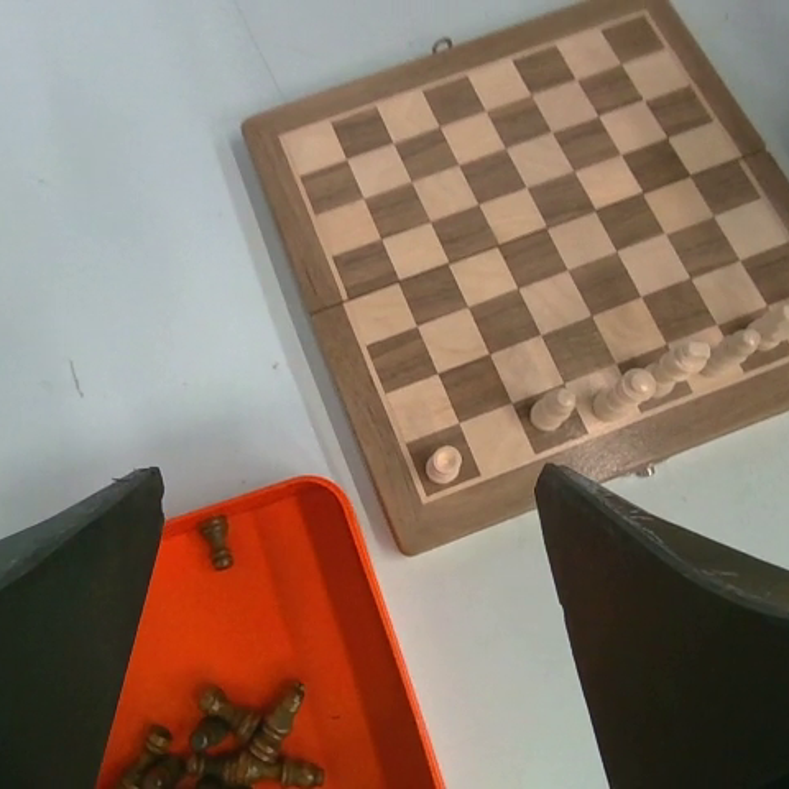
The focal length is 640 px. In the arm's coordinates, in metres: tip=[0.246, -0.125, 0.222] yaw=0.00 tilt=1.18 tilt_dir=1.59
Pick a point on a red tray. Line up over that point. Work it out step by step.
Red tray: at (296, 612)
Going straight down, the gripper lands at: (380, 546)
Offset right in the image: about -0.045 m
Offset up in the image: about -0.034 m
Image right, in the arm's axes = (cos(yaw), sin(yaw)) = (cos(0.00), sin(0.00)) = (1.000, 0.000)
Image up, in the arm's axes = (-sin(yaw), cos(yaw)) = (0.000, 1.000)
Move = offset right * image right + offset up * image up = -0.045 * (1.000, 0.000) + (-0.034) * (0.000, 1.000) = (-0.045, -0.034) m
New position = tip + move = (0.246, -0.125) + (-0.045, -0.034) = (0.201, -0.159) m
Length of the move = sqrt((-0.045)^2 + (-0.034)^2) = 0.056 m
Lined up before the move (within 0.02 m)? 0.056 >= 0.02, so no
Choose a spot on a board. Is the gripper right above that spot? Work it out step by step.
Board: at (541, 204)
Going straight down, the gripper lands at: (380, 546)
Offset right in the image: about 0.099 m
Offset up in the image: about 0.191 m
Image right, in the arm's axes = (cos(yaw), sin(yaw)) = (cos(0.00), sin(0.00)) = (1.000, 0.000)
Image up, in the arm's axes = (-sin(yaw), cos(yaw)) = (0.000, 1.000)
Move = offset right * image right + offset up * image up = 0.099 * (1.000, 0.000) + 0.191 * (0.000, 1.000) = (0.099, 0.191) m
New position = tip + move = (0.246, -0.125) + (0.099, 0.191) = (0.345, 0.066) m
Length of the move = sqrt(0.099^2 + 0.191^2) = 0.215 m
Lined up (within 0.02 m)? 0.215 >= 0.02, so no
